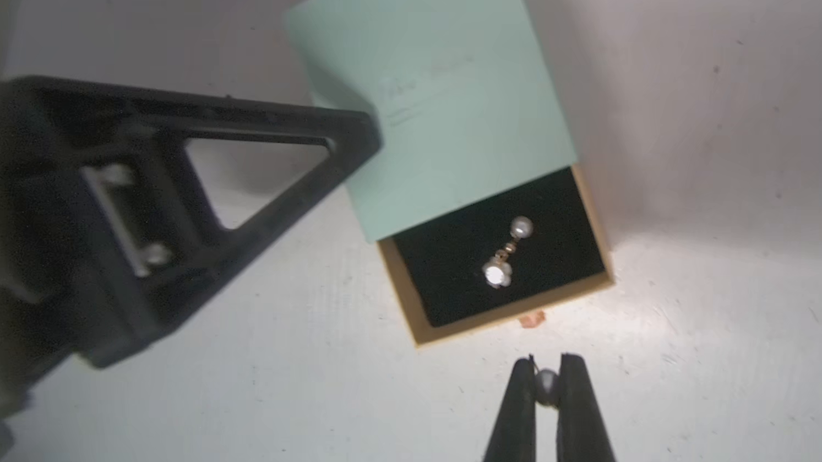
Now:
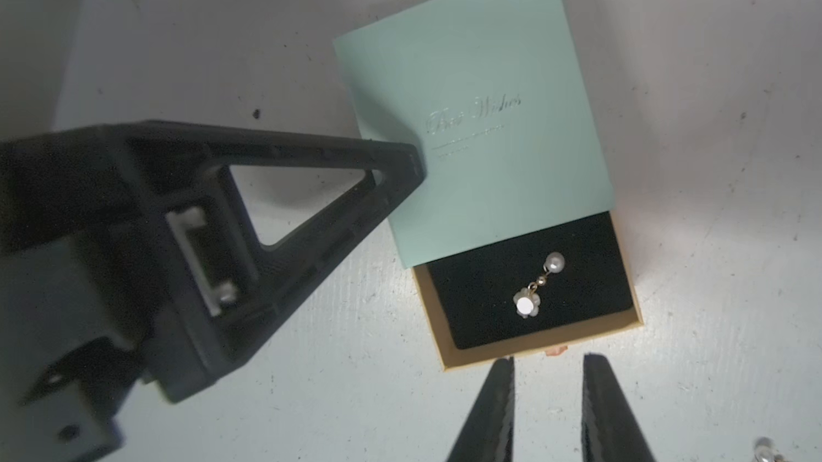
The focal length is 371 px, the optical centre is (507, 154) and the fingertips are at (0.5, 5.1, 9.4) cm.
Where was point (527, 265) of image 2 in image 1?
[494, 233]
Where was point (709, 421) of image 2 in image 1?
[698, 394]
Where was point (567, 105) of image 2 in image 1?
[525, 62]
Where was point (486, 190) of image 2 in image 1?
[444, 154]
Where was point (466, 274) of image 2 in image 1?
[434, 246]
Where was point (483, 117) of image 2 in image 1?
[435, 79]
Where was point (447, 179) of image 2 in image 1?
[404, 147]
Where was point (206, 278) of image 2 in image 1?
[130, 238]
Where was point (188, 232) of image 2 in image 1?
[110, 189]
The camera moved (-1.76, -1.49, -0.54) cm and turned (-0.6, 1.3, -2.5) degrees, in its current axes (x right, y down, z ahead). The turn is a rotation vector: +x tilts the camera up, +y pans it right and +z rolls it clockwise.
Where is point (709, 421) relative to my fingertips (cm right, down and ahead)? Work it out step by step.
Match in image 1: (698, 394)
Lens distortion: small
Corrected for the turn = (698, 394) rotated by (0.6, -1.3, 2.5) degrees = (676, 394)
Parallax in x = 676 - 709 = -33 px
Pixels from centre = 676 - 507 = 169 px
Depth = (focal length * move right - pixels from centre * move ahead) / parallax = (371 * (-1.76) - 169 * (-0.54)) / (-33) = (-652.96 - (-91.26)) / (-33) = -561.7 / (-33) = 17.0 cm
Right of the camera: about 9.3 cm
Down from the camera: about 11.4 cm
Offset = (right, down, depth) - fingertips = (9.3, 11.4, 17.0) - (0.5, 5.1, 9.4) = (8.8, 6.3, 7.6) cm
If I closed now, would that point be between the fingertips? no
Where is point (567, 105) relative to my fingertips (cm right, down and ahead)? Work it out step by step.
Match in image 1: (525, 62)
Lens distortion: small
Corrected for the turn = (525, 62) rotated by (0.6, -1.3, 2.5) degrees = (521, 59)
Parallax in x = 521 - 567 = -46 px
Pixels from centre = 521 - 507 = 14 px
Depth = (focal length * move right - pixels from centre * move ahead) / parallax = (371 * (-1.76) - 14 * (-0.54)) / (-46) = (-652.96 - (-7.56)) / (-46) = -645.4 / (-46) = 14.0 cm
Right of the camera: about 2.3 cm
Down from the camera: about -1.7 cm
Offset = (right, down, depth) - fingertips = (2.3, -1.7, 14.0) - (0.5, 5.1, 9.4) = (1.8, -6.8, 4.6) cm
If I closed now, would that point be between the fingertips? no
